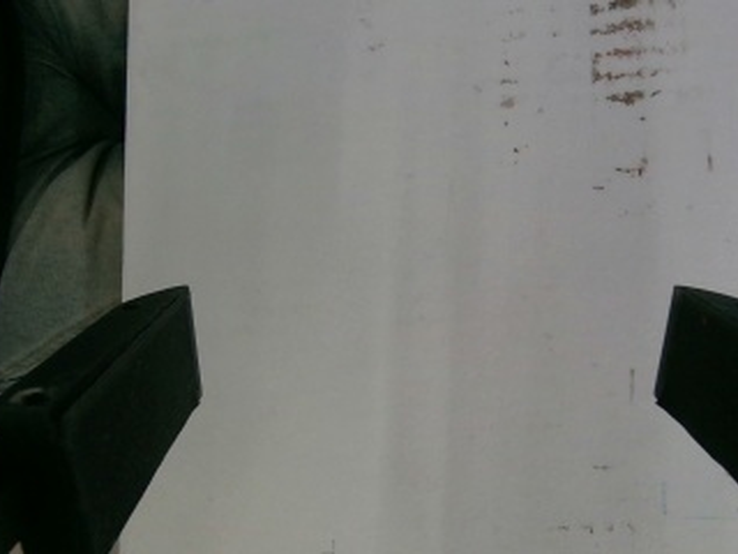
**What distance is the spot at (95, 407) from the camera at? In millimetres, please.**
65 mm.

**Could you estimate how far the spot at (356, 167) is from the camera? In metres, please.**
0.24 m.

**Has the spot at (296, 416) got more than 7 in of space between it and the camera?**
Yes.

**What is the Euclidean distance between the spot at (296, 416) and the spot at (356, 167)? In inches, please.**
5 in.

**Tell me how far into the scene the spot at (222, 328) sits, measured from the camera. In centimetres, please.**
24 cm.

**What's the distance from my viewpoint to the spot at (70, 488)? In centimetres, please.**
6 cm.

